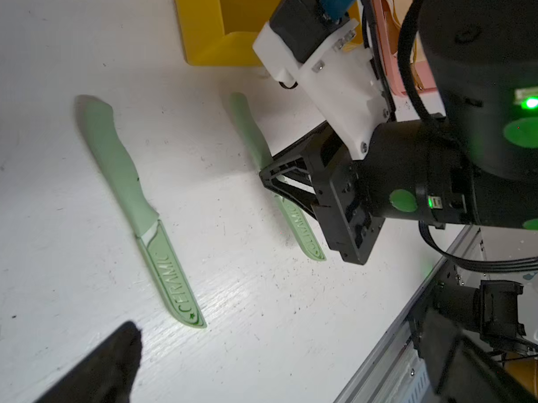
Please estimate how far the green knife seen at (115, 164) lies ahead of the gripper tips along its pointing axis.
Approx. 4.6 in.

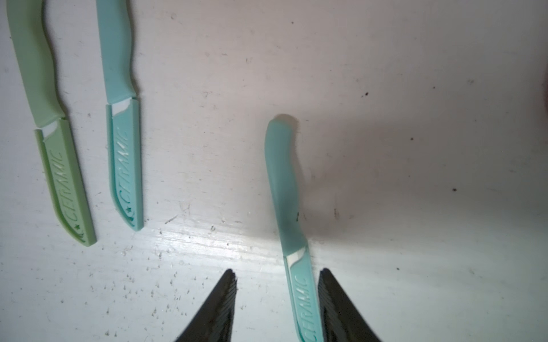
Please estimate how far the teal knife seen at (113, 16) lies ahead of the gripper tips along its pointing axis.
Approx. 3.7 in.

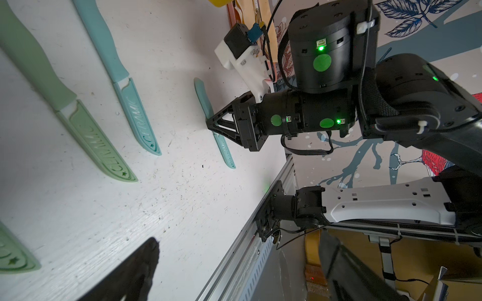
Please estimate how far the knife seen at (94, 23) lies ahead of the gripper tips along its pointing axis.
Approx. 5.2 in.

